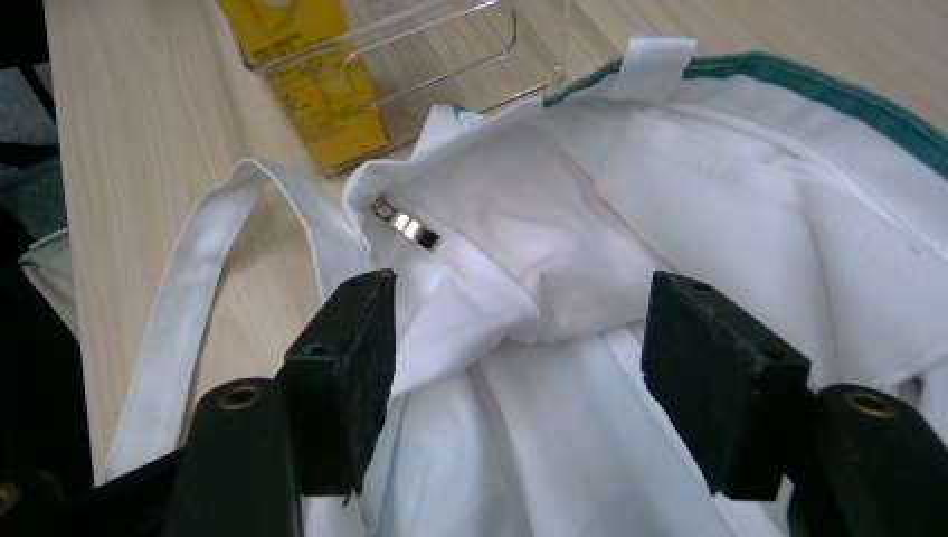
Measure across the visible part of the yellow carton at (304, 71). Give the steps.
Real size ≈ 3.8 cm
Edges: (270, 90), (349, 47)
Apparent size = √((349 − 270)² + (90 − 47)²) = 90 px
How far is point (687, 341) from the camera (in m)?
0.083
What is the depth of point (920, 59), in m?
0.261
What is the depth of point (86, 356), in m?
0.234
